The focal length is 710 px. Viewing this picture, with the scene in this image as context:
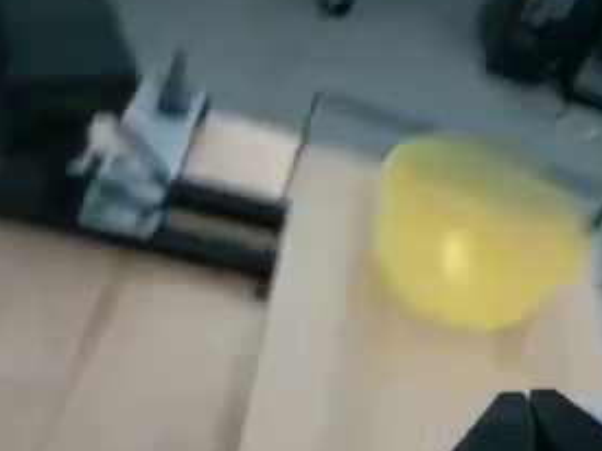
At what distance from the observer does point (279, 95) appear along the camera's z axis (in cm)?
225.4

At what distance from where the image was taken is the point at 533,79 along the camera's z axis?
106.52 inches

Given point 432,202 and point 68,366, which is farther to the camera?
point 68,366

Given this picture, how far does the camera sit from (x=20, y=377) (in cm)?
45.2

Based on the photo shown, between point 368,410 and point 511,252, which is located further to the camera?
point 511,252

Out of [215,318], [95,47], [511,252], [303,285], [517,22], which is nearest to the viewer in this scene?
[303,285]

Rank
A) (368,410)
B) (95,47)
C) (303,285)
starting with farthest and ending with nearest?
(95,47)
(303,285)
(368,410)

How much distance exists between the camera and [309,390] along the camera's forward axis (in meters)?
0.313

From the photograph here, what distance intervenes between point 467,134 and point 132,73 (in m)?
2.025

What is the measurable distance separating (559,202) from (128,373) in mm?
289

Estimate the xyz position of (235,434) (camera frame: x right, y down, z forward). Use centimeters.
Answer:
(-4.0, 13.1, 45.2)

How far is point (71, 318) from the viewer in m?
0.490

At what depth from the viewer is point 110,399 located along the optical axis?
45.4 cm

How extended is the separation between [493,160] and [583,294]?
0.318 ft

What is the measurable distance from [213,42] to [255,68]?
0.159m

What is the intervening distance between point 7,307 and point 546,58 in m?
2.516

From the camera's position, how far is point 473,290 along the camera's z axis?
0.386 m

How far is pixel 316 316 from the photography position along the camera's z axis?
1.133 feet

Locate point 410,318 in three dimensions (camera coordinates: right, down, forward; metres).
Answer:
(0.056, 0.047, 0.357)

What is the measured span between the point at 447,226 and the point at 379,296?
0.269ft

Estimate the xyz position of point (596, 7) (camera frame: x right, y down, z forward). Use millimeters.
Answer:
(1070, -799, 2495)

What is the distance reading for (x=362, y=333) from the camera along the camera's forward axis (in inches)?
13.51

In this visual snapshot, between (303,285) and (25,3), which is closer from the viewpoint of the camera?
(303,285)
